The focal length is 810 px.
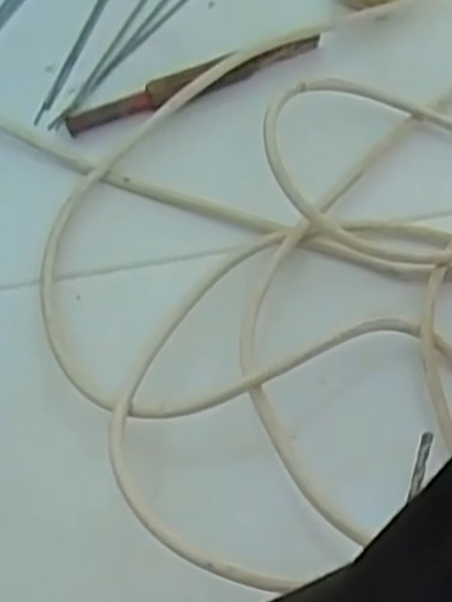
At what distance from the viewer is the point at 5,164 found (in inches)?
24.92

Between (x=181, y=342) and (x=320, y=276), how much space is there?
11.2 centimetres

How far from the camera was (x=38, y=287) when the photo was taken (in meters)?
0.58

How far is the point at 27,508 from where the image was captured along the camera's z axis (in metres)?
0.53

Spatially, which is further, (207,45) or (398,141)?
(207,45)

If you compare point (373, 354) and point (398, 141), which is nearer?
point (373, 354)

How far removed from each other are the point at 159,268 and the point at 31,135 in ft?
0.49

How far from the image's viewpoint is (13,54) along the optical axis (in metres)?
0.68

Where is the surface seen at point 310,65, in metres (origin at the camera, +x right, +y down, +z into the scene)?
(0.068, -0.189, 0.652)

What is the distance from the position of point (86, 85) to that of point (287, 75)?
0.16m

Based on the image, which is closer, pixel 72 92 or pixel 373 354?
pixel 373 354

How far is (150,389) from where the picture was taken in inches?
23.42

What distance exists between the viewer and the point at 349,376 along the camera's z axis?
1.734 feet

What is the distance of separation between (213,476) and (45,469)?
108 mm

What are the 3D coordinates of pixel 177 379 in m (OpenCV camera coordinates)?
(-0.035, 0.058, 0.597)

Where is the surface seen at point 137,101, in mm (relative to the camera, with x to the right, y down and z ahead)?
(-68, -154, 639)

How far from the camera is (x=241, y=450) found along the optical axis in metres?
0.54

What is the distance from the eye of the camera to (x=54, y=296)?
0.57m

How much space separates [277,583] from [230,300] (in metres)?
0.23

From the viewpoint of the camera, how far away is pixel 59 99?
66.7 centimetres

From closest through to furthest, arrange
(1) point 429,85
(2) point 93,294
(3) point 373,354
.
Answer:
(3) point 373,354
(2) point 93,294
(1) point 429,85

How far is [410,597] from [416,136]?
47.0 cm

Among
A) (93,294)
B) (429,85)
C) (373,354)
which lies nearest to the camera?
(373,354)
